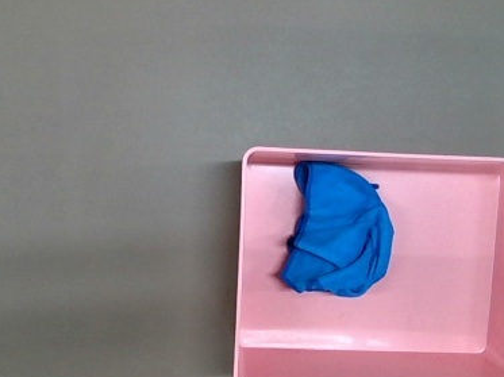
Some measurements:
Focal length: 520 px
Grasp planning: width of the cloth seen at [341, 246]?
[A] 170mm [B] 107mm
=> [B] 107mm
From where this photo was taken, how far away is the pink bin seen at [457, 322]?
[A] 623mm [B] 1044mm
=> [A] 623mm
